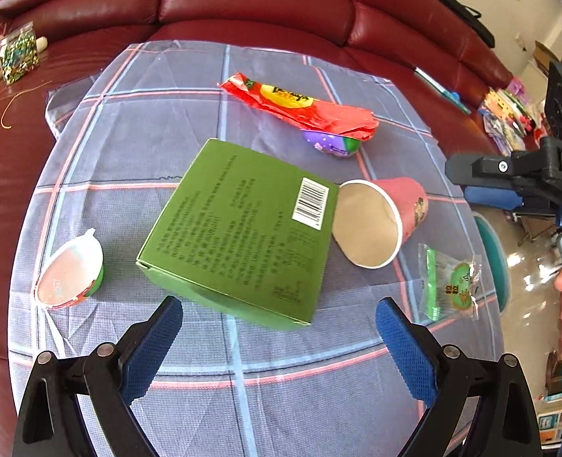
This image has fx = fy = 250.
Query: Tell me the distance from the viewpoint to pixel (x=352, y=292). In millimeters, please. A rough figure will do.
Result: 198 mm
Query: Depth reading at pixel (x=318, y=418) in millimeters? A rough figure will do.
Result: 144 mm
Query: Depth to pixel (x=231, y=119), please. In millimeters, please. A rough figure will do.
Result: 254 mm
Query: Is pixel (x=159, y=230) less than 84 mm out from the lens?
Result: No
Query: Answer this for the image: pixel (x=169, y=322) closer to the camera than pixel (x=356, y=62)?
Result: Yes
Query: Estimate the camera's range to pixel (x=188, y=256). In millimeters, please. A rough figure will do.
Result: 116 mm
